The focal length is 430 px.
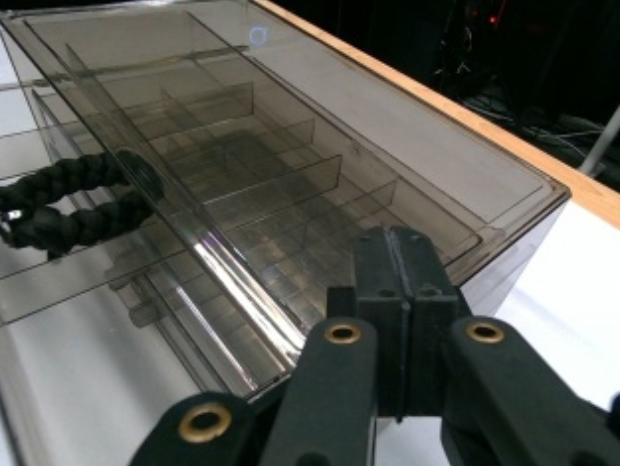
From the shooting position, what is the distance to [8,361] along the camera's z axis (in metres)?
0.200

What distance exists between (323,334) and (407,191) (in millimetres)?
164

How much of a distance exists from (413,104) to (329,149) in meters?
0.065

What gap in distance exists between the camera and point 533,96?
141.7 centimetres

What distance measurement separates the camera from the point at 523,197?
170 mm

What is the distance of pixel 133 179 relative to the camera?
0.425 feet

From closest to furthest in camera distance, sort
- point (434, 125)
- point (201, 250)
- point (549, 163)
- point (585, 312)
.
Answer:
point (201, 250) → point (434, 125) → point (585, 312) → point (549, 163)

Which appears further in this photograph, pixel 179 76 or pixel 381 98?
pixel 179 76

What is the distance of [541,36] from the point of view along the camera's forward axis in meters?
1.382

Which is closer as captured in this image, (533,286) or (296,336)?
(296,336)

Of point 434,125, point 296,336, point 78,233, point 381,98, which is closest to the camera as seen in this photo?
point 296,336

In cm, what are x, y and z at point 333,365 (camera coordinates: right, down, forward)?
(0.4, 2.0, 6.3)

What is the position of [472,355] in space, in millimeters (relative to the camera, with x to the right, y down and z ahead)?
(24, 18, 62)

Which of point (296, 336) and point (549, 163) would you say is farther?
point (549, 163)

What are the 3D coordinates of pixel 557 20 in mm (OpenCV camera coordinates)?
(783, -671, 1285)

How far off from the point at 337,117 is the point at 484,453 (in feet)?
0.700

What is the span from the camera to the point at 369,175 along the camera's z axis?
0.786 ft

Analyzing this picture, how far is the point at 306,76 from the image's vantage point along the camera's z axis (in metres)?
0.260

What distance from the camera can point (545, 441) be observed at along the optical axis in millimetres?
47

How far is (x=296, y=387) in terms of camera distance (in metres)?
0.059

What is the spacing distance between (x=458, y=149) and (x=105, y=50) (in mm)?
190

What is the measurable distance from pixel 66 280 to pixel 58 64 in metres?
0.107

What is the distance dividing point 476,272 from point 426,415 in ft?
0.147
